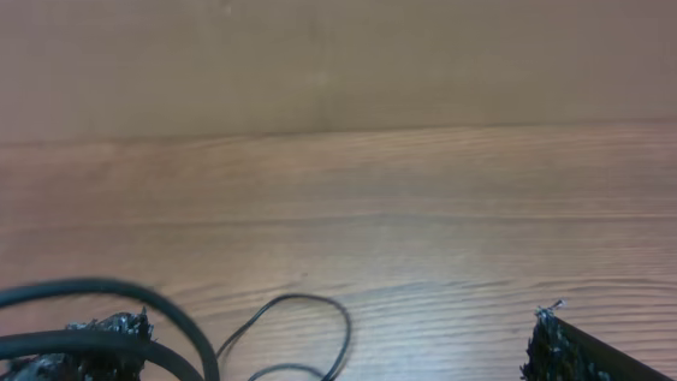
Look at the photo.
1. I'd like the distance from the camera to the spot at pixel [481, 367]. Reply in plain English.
Measured from the camera, the spot at pixel [481, 367] is 429 mm away.
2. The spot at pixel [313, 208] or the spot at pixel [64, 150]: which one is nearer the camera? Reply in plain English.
In the depth comparison of the spot at pixel [313, 208] and the spot at pixel [64, 150], the closer one is the spot at pixel [313, 208].
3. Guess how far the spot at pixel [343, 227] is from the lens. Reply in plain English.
The z-distance from the camera to the spot at pixel [343, 227] is 542 mm.
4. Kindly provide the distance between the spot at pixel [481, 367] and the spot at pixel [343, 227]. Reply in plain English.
The straight-line distance between the spot at pixel [481, 367] and the spot at pixel [343, 227] is 239 mm.
